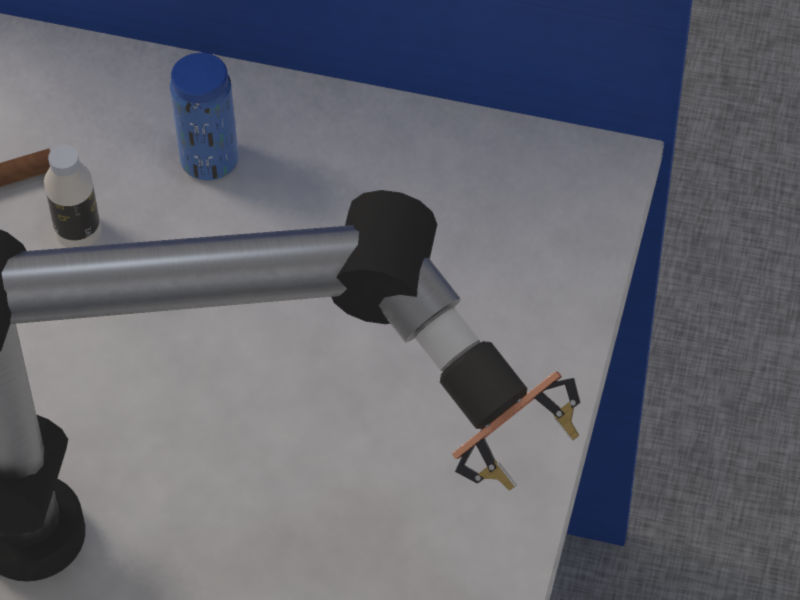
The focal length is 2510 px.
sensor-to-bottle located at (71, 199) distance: 255 centimeters
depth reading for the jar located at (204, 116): 257 centimeters
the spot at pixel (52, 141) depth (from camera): 270 centimeters
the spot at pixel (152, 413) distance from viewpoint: 250 centimeters
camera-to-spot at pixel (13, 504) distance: 229 centimeters
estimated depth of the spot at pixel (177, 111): 258 centimeters
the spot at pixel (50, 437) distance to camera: 232 centimeters
